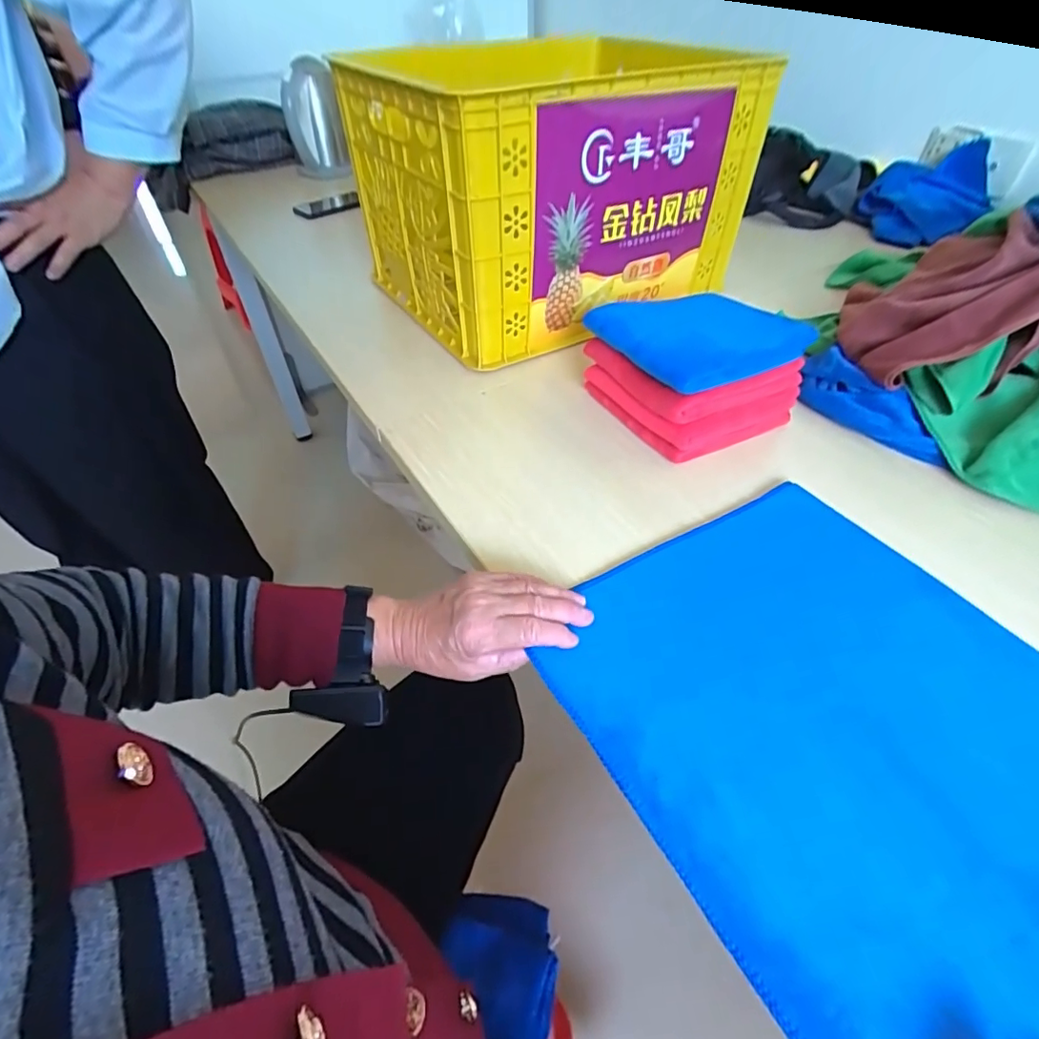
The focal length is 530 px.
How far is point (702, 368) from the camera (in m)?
0.535
